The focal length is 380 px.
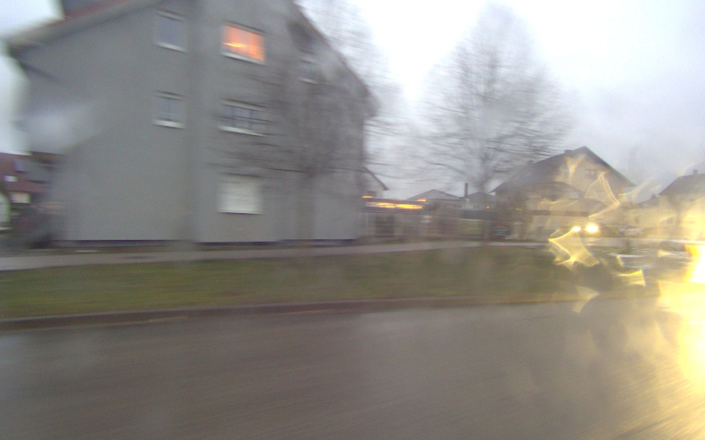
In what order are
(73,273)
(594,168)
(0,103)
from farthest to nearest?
(594,168) → (0,103) → (73,273)

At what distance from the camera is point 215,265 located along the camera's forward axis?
982cm

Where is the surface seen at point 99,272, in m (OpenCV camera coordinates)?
(-5.53, 1.11, 8.45)

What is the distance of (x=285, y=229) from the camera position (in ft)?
54.4

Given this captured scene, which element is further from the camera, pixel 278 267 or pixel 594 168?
pixel 594 168

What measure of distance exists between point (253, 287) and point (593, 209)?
55.7 meters

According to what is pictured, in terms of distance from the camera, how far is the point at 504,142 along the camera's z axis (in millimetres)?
12226

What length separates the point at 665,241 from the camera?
19.1 metres

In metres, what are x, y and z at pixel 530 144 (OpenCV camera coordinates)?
(6.16, -2.53, 13.17)

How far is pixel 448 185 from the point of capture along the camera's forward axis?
13632 millimetres

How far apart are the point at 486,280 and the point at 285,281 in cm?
464

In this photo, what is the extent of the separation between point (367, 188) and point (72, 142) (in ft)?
33.3

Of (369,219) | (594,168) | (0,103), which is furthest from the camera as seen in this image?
(594,168)

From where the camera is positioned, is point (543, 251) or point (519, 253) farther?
point (543, 251)

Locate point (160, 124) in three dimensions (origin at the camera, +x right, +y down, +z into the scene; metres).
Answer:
(-6.89, -3.29, 13.92)

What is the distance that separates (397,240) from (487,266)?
7.53 meters

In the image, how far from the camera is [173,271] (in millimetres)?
8896

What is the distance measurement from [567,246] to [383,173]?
11.7 meters

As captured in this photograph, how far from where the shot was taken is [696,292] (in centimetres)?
846

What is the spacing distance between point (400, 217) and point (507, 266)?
8.30 metres

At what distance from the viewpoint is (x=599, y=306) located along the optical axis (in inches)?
271

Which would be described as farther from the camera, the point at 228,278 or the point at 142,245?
the point at 142,245

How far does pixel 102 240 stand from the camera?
43.1ft
